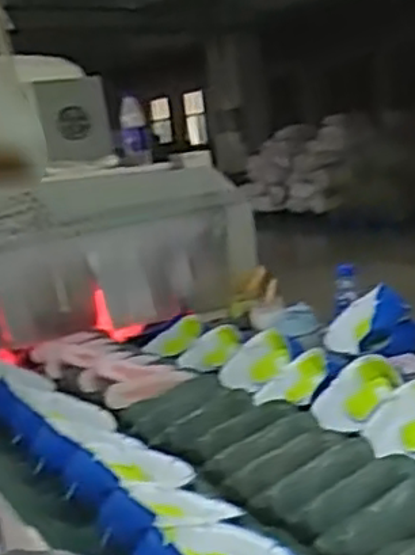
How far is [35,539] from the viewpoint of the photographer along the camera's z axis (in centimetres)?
90.5

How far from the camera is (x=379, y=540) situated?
98.7cm

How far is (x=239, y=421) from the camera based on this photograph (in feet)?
4.74

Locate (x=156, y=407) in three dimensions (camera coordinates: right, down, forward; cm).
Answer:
(-10.6, 27.6, 163.7)

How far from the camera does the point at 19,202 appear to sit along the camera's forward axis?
7.579ft

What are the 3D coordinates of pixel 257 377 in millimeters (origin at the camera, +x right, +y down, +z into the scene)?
(114, 232, 1768)

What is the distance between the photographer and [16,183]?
232.1 centimetres

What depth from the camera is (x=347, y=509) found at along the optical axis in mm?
1073

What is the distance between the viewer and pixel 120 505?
1.09m

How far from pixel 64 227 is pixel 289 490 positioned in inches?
56.59

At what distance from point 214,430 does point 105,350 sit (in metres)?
0.73

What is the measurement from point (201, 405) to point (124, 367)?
46.1 cm

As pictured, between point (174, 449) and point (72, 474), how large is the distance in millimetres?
232

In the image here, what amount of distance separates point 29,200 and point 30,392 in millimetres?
679

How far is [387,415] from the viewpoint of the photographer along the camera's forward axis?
1.39m

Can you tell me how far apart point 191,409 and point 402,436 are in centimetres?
42.9

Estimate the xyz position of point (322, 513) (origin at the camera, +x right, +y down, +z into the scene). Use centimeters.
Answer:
(16.4, 34.1, 108.2)

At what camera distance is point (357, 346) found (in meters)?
1.78
